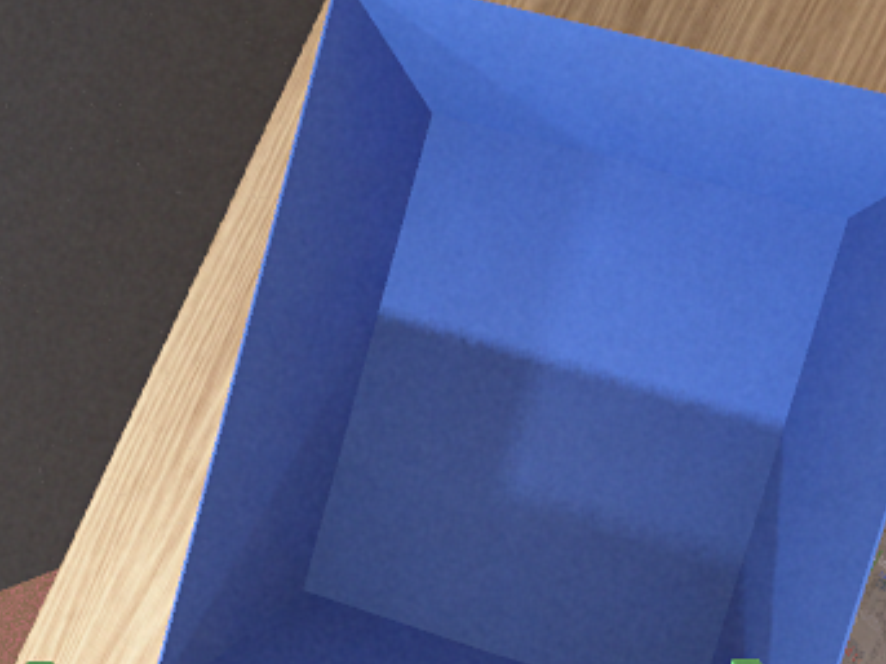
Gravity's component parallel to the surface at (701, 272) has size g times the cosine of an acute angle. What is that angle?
90°.
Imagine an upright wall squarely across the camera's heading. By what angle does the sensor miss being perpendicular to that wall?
11°.
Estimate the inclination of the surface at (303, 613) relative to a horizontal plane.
90°.
